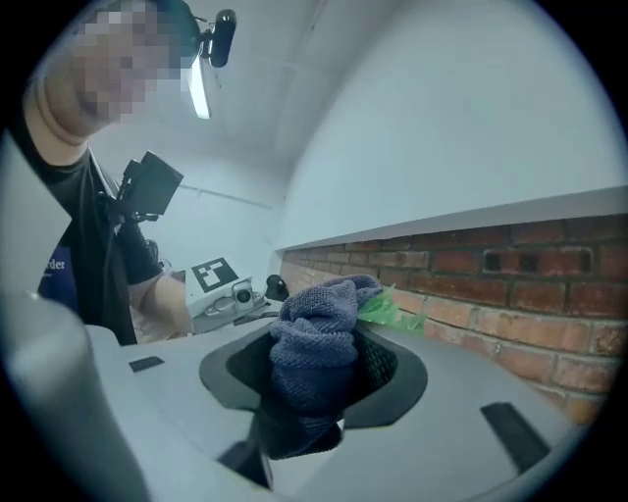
Which one is closer to the lens, pixel (346, 209) or pixel (221, 319), in this image?
Pixel (221, 319) is in front.
Which one is closer to the lens, the cloth at (314, 347) or pixel (207, 270), in this image?
The cloth at (314, 347) is in front.
Which one is closer to the lens, pixel (410, 189) or pixel (190, 149), in this image?
Pixel (410, 189) is in front.
How far is pixel (275, 251) from me, looking through this camera?
Close to 2423 mm.
Distance between pixel (275, 251) and the cloth at (314, 347) please
roughly 2428 mm
Give the depth of pixel (241, 212) relative to the camera.
2337 mm from the camera.
